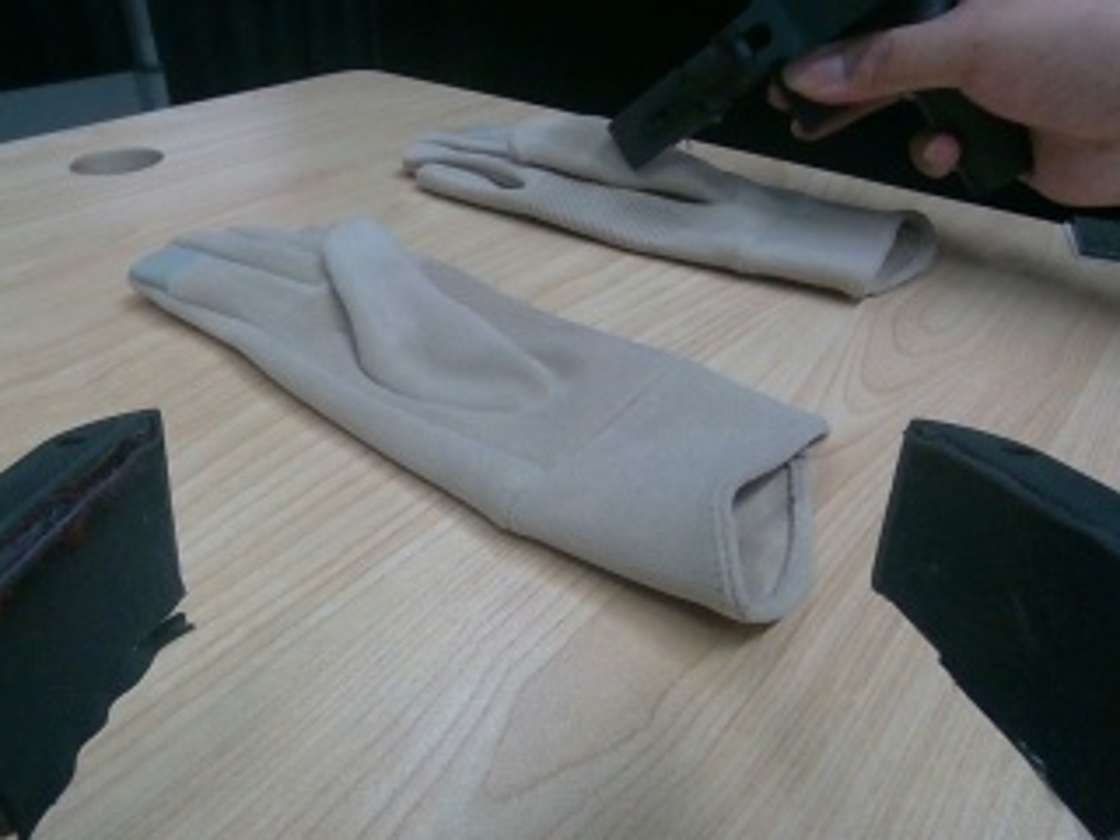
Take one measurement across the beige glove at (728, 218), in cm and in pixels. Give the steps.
Real size ≈ 23.5 cm
Edge pixels: (438, 133), (918, 274)
Apparent size = √((918 − 438)² + (274 − 133)²) = 500 px
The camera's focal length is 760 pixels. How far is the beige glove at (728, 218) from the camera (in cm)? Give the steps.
Distance = focal length × real size ÷ apparent size = 760 × 23.5 ÷ 500 = 35.7 cm
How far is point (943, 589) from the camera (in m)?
0.08
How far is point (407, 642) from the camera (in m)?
0.16
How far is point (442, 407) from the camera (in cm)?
22.9
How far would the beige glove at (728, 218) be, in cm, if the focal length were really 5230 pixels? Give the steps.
Distance = focal length × real size ÷ apparent size = 5230 × 23.5 ÷ 500 = 245.8 cm
